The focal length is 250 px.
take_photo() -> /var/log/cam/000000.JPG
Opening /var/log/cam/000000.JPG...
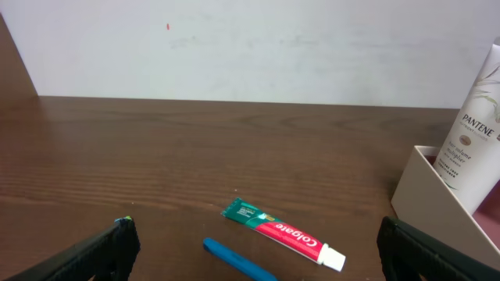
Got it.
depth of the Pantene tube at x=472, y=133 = 221 millimeters
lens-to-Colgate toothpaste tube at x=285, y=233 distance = 275 millimeters
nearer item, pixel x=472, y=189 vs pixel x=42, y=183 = pixel x=472, y=189
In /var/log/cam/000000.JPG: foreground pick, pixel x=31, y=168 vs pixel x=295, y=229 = pixel x=295, y=229
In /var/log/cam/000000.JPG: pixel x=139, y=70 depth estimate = 584 millimeters
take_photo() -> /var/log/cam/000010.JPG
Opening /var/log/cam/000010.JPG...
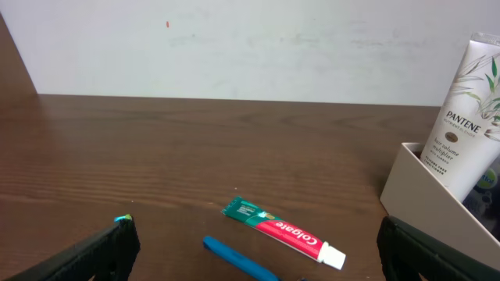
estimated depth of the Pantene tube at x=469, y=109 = 221 millimeters
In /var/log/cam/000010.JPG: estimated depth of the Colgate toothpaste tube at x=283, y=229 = 277 millimeters
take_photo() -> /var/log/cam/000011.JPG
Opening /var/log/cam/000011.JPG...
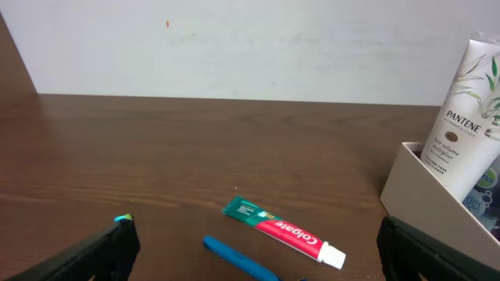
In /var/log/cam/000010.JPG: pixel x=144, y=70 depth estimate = 586 millimeters
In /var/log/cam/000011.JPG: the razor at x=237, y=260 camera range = 249 millimeters
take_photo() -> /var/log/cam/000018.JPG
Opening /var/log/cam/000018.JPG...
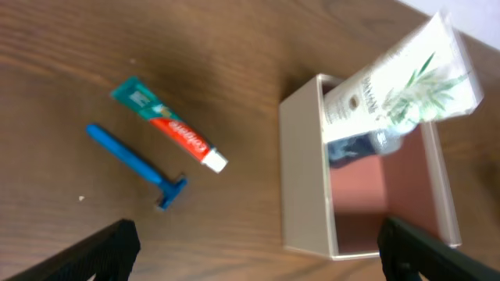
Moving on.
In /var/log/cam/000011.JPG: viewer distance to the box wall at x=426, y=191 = 250 millimeters
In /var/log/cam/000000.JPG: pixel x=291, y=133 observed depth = 492 millimeters
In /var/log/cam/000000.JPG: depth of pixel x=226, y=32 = 535 millimeters
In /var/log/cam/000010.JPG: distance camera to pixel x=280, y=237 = 275 millimeters
